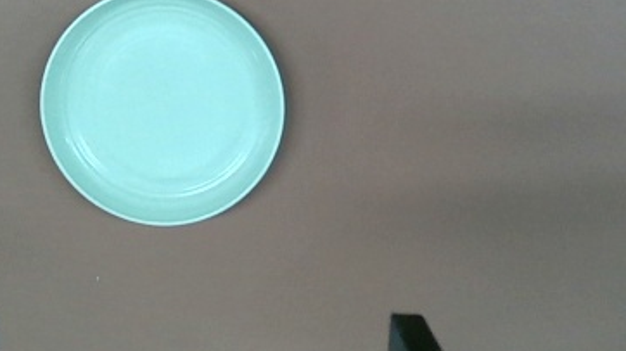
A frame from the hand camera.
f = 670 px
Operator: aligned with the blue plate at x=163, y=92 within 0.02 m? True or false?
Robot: false
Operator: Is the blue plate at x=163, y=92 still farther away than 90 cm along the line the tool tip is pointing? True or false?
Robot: false
